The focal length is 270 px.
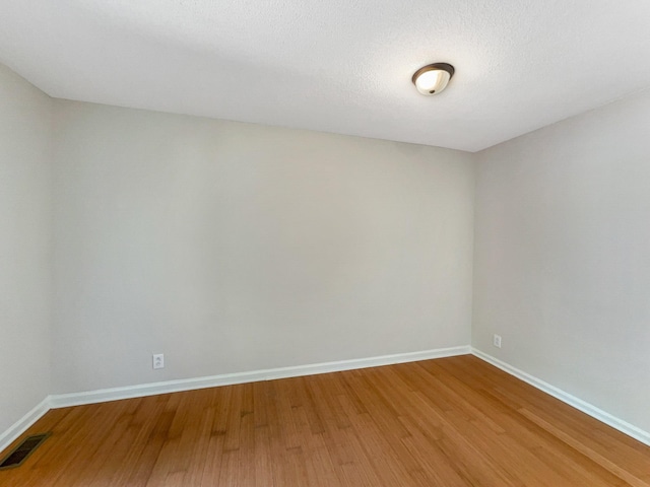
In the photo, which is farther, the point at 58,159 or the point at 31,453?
the point at 58,159

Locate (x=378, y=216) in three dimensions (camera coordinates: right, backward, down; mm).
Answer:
(553, -2781, -279)

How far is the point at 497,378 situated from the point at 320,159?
8.83 feet

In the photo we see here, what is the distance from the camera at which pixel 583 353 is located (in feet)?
6.88

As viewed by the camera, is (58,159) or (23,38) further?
(58,159)

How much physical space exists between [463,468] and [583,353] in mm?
1409

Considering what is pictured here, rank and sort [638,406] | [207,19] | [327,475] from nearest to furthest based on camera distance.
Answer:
[207,19]
[327,475]
[638,406]

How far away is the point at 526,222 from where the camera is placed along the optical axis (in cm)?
253

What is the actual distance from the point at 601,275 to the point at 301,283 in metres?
2.36

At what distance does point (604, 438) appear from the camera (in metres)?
1.79

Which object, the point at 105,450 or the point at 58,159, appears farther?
the point at 58,159

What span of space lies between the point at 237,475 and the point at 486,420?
68.4 inches

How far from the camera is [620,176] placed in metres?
1.89

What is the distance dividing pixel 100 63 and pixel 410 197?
2.67 meters

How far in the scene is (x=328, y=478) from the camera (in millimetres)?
1474

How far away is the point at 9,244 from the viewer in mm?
1680

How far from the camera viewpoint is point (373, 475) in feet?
4.90

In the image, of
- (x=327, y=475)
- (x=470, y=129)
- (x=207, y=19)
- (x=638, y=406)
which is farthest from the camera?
(x=470, y=129)

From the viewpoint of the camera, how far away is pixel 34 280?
6.11ft

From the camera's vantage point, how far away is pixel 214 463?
158 cm

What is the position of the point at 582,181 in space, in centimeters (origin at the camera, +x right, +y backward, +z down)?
(202, -211, -49)

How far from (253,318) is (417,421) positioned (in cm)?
155

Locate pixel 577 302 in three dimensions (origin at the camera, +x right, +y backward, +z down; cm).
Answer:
(202, -214, 47)
